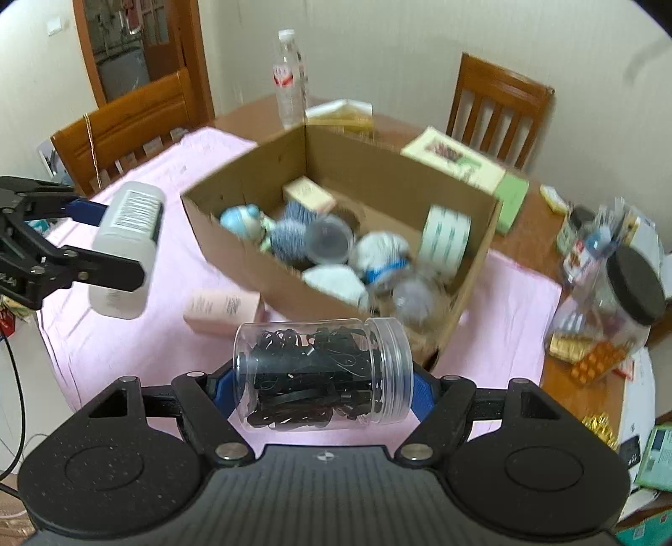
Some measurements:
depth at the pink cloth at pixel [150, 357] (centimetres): 30.5
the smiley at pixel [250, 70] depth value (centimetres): No smiley visible.
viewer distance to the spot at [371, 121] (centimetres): 52.5
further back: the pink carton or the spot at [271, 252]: spot at [271, 252]
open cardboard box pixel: [399, 171]
